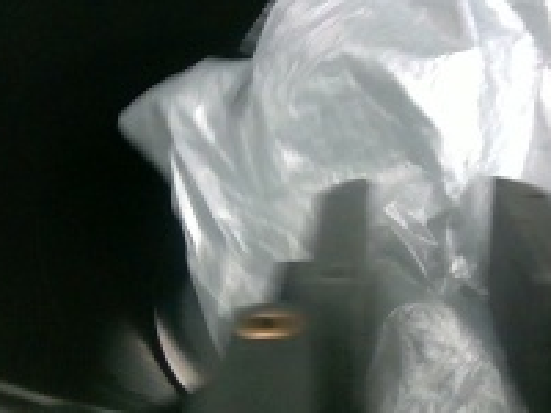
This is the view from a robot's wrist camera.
**Question:** What is the distance between the point at column 403, row 139 and the point at column 417, row 150, measured point to point? In millimetres, please.
**Answer:** 4

**Question:** How far is the point at column 403, row 139 from me, looking through this camera? In millimetres, please.
**Answer:** 113

**Question:** Work out how far the point at column 527, row 136 is from the camera's viewpoint. In millimetres, please.
**Answer:** 110

